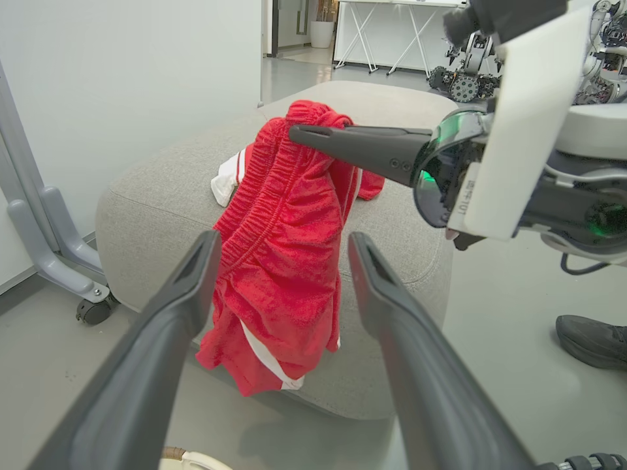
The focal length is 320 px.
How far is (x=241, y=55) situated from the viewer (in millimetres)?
1127

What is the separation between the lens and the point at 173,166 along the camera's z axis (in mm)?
487

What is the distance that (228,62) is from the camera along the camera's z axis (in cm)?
106.8

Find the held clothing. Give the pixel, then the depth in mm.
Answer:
(281, 274), 199 mm

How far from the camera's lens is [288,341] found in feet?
0.69

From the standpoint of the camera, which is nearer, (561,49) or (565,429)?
(561,49)

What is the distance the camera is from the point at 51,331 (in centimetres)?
59.6

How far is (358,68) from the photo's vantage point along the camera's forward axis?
3.64 metres

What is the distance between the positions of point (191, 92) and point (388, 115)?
1.964 ft

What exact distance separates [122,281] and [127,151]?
452mm

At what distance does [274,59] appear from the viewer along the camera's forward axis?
156.30 inches

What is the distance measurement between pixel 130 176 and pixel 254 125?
0.28 m

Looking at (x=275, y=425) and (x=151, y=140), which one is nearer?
(x=275, y=425)

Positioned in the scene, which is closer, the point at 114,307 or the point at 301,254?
the point at 301,254

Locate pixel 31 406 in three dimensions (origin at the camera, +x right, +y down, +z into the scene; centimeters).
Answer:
(-47.7, 29.5, 48.1)

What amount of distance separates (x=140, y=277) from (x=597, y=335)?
2.997ft

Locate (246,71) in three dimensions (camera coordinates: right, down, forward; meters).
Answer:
(-0.252, -0.627, 1.179)

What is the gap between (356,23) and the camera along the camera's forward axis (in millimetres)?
3328
